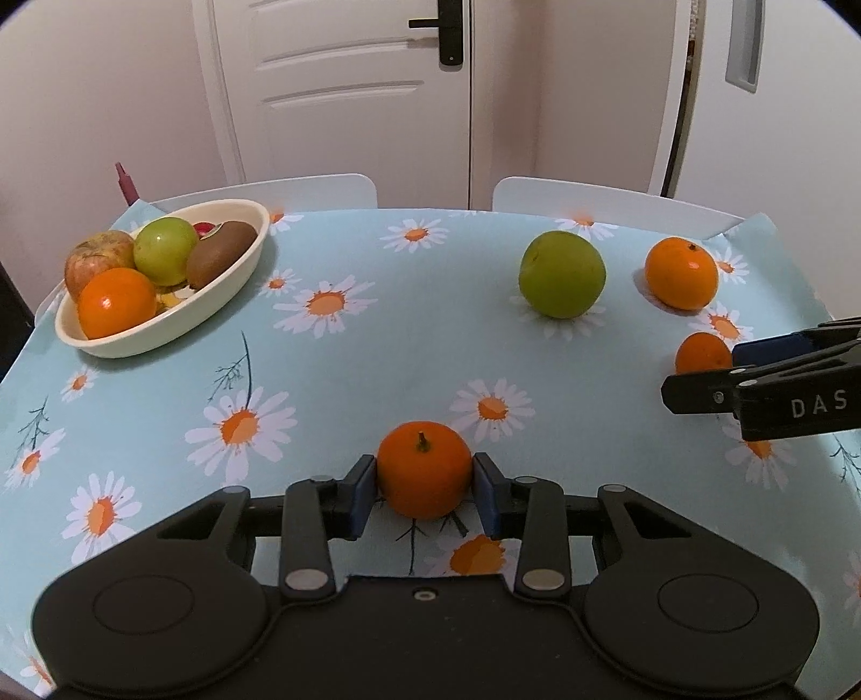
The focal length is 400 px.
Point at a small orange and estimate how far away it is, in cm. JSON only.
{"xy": [424, 469], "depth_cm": 13.5}
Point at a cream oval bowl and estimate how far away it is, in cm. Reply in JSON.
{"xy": [226, 291], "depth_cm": 23.8}
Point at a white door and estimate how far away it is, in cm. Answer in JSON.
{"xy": [350, 81], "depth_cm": 92.2}
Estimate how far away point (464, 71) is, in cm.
87.9
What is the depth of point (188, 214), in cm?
32.2
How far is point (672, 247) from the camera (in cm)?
23.3
